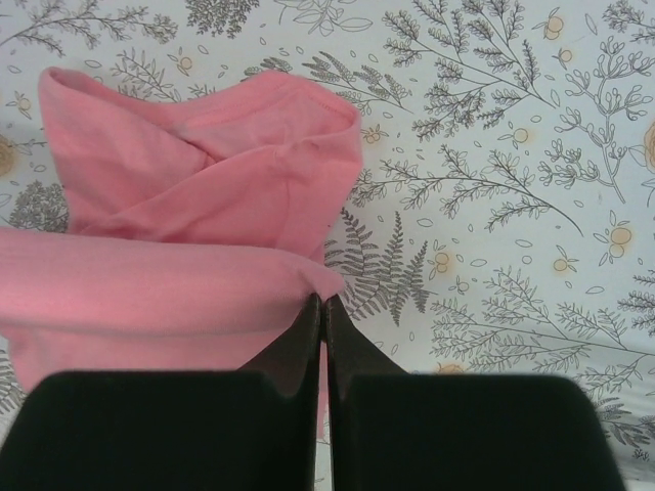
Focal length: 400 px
How far away from the viewer does the spot at (x=69, y=315) sit?
149 millimeters
So how far away from us is the spot at (x=128, y=147) in this picture?
246 millimeters
Estimate depth: the spot at (x=187, y=55).
263 millimeters
What's the camera's distance to the spot at (x=94, y=131)?
242 millimeters
Roughly how far is the spot at (x=564, y=126) from the spot at (x=94, y=131) in the actual scene?
294 millimeters
